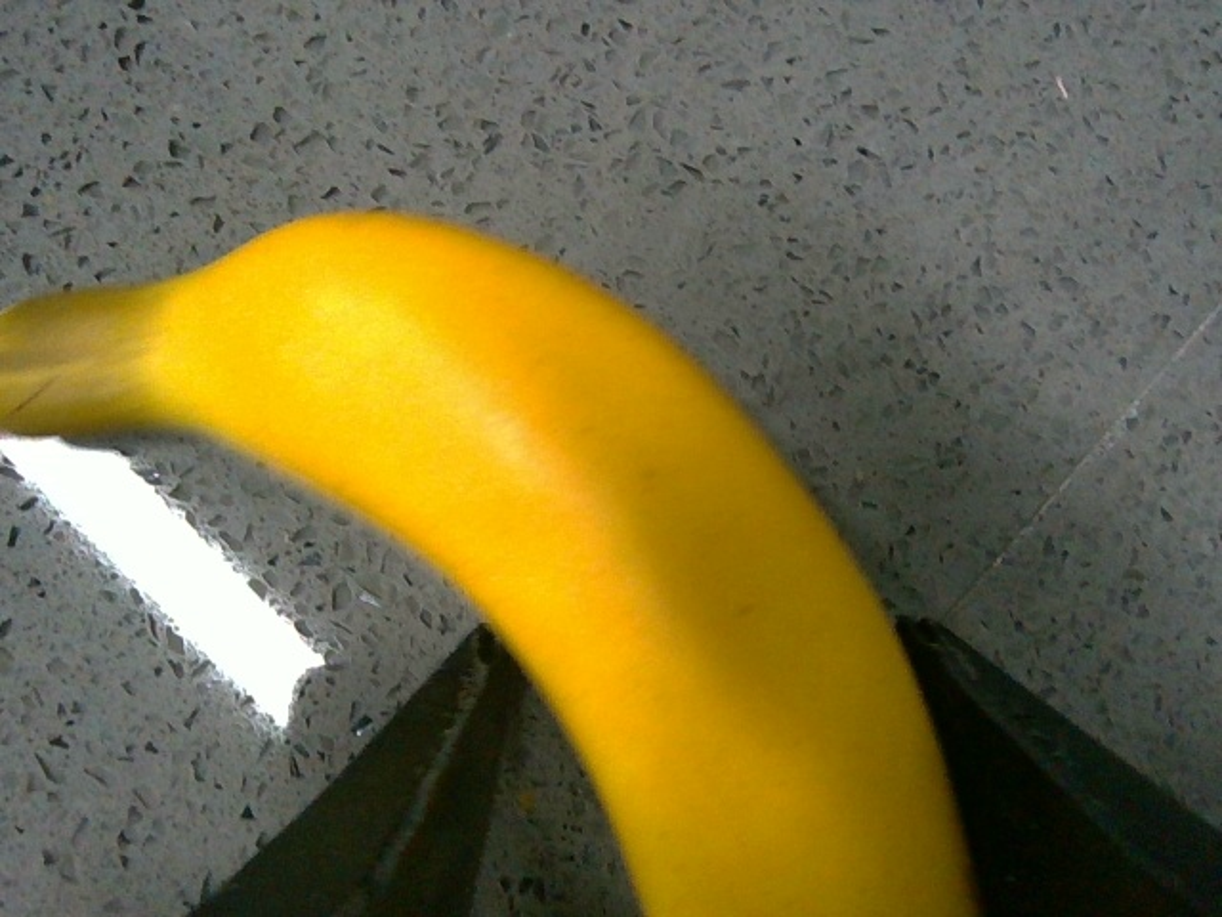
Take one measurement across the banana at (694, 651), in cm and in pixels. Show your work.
Actual span ~ 10.5 cm
Edges: (191, 273), (966, 856)
Apparent span = sqrt((966 - 191)**2 + (856 - 273)**2) = 970 px
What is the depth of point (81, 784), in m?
0.098
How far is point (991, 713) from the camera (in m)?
0.081
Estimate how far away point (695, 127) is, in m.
0.118
